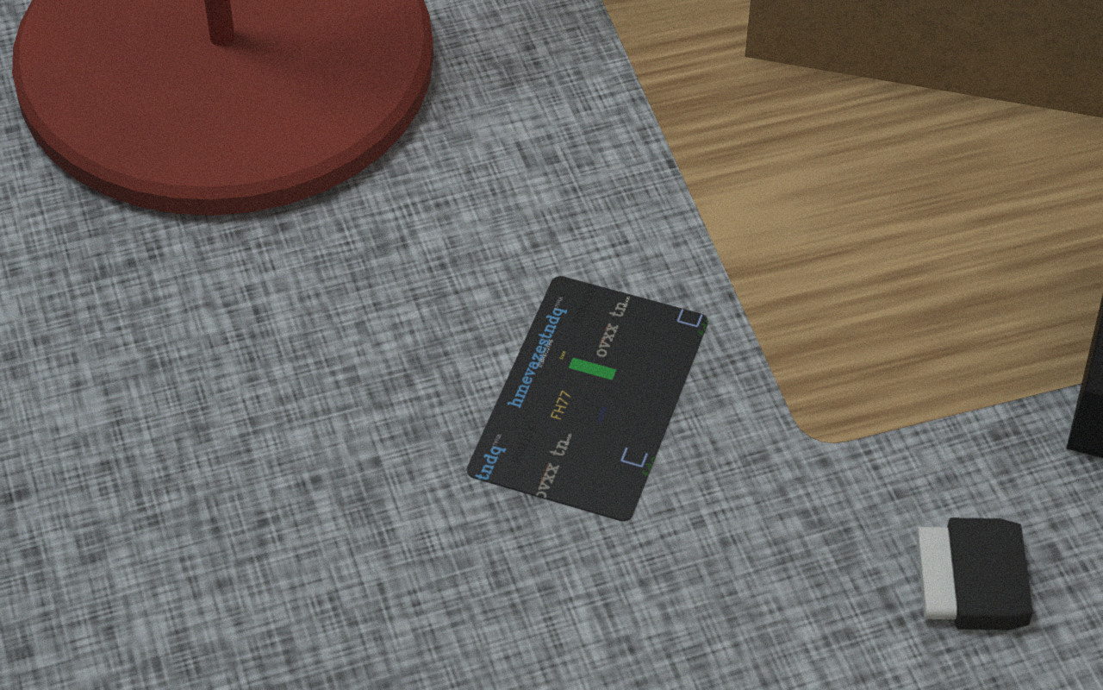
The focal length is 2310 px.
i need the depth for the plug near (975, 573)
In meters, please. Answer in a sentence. In this image, the depth of the plug near (975, 573) is roughly 0.684 meters.
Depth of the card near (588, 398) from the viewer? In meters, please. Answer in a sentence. The camera is separated from the card near (588, 398) by 0.733 meters.
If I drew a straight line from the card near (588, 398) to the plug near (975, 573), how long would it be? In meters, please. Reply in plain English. Straight-line distance, the card near (588, 398) to the plug near (975, 573): 0.134 meters.
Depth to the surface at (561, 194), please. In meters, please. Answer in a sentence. The surface at (561, 194) lies at roughly 0.789 meters from the camera.
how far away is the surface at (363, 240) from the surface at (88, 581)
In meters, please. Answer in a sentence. Going straight from the surface at (88, 581) to the surface at (363, 240) covers 0.155 meters.
